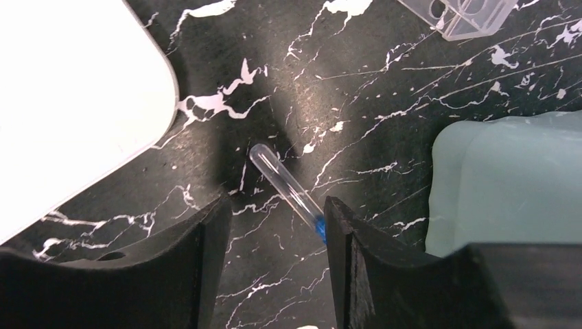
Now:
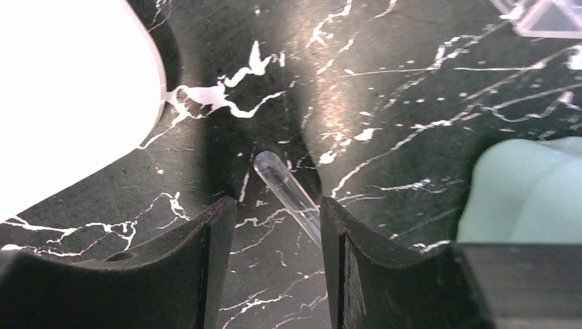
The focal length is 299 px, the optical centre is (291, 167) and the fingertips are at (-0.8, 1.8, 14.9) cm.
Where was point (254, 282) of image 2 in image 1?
[257, 266]
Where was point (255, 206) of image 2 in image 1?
[253, 194]
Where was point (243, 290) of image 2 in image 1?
[247, 275]
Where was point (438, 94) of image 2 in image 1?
[392, 90]
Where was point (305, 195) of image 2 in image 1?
[294, 181]
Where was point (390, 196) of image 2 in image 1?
[366, 179]
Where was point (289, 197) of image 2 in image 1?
[281, 184]
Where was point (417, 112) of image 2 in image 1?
[377, 106]
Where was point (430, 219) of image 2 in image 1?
[404, 198]
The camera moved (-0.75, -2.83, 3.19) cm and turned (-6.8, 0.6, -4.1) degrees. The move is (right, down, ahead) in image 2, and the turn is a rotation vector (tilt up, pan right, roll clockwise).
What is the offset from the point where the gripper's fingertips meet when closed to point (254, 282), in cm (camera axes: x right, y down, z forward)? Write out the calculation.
In image 1: (257, 266)
Lens distortion: small
Corrected for the turn = (257, 266) rotated by (6.8, -0.6, 4.1) degrees = (249, 225)
Shift in y = 225 - 282 = -57 px
Pixels from centre = 225 - 167 = 58 px
Depth = (focal length · move down - pixels from centre · move ahead) / shift = (299 · (-2.83) - 58 · 3.19) / (-57) = (-846.17 - 185.02) / (-57) = -1031.19 / (-57) = 18.1 cm
Right of the camera = (x - centre x) · depth / focal length = (254 - 291) · 18.1 / 299 = -2.2 cm
Down from the camera = (y - centre y) · depth / focal length = (282 - 167) · 18.1 / 299 = 7.0 cm
Offset = (right, down, depth) - fingertips = (-2.2, 7.0, 18.1) - (-0.8, 1.8, 14.9) = (-1.4, 5.2, 3.2) cm
Would closing now pinch that exact spot? no
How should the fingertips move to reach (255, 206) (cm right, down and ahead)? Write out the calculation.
In image 1: (253, 194)
Lens distortion: small
Corrected for the turn = (253, 194) rotated by (6.8, -0.6, 4.1) degrees = (249, 156)
Shift in y = 156 - 206 = -50 px
Pixels from centre = 156 - 167 = -11 px
Depth = (focal length · move down - pixels from centre · move ahead) / shift = (299 · (-2.83) - (-11) · 3.19) / (-50) = (-846.17 - (-35.09)) / (-50) = -811.08 / (-50) = 16.2 cm
Right of the camera = (x - centre x) · depth / focal length = (255 - 291) · 16.2 / 299 = -2.0 cm
Down from the camera = (y - centre y) · depth / focal length = (206 - 167) · 16.2 / 299 = 2.1 cm
Offset = (right, down, depth) - fingertips = (-2.0, 2.1, 16.2) - (-0.8, 1.8, 14.9) = (-1.2, 0.3, 1.3) cm
Would closing now pinch that exact spot? maybe
